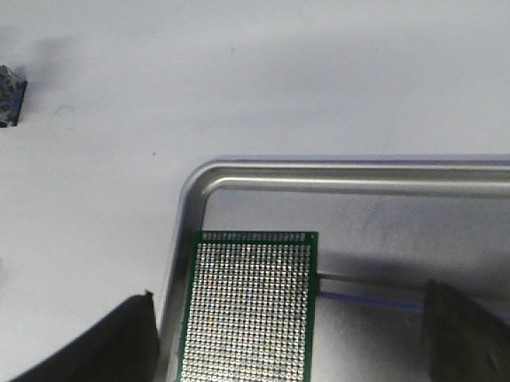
How far am I from the tray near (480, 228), measured at the fingertips?
The straight-line distance between the gripper tips and the tray is 8.9 centimeters.
